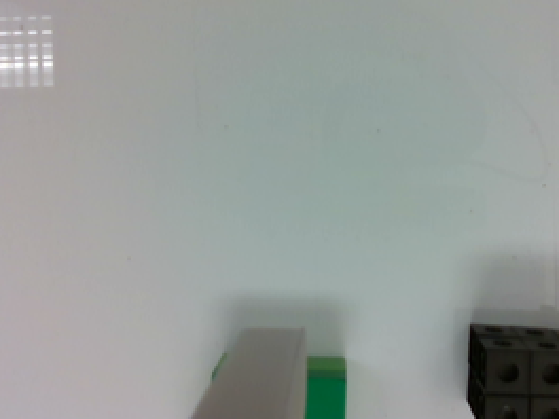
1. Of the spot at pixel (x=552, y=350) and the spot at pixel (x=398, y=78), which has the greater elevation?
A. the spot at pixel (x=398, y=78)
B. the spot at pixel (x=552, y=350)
B. the spot at pixel (x=552, y=350)
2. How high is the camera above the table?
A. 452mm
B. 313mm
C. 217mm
B. 313mm
